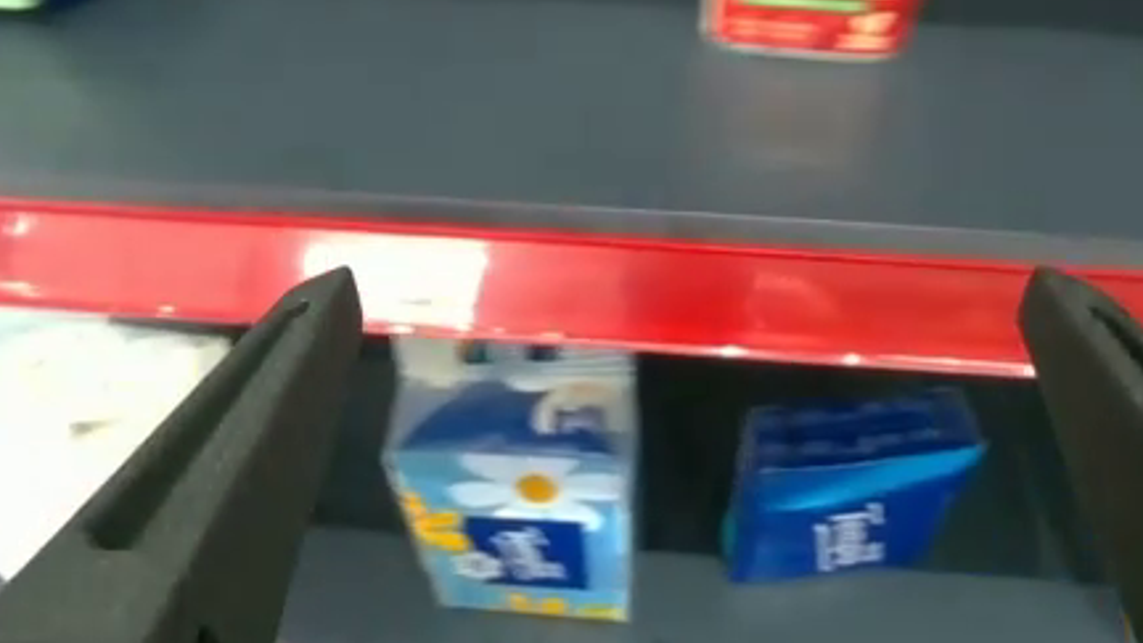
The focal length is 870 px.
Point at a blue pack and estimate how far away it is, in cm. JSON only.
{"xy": [850, 488], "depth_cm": 56.7}
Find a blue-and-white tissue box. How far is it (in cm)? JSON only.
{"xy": [525, 488], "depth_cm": 51.3}
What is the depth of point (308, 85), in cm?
34.7
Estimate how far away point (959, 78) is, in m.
0.35
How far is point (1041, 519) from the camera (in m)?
0.70
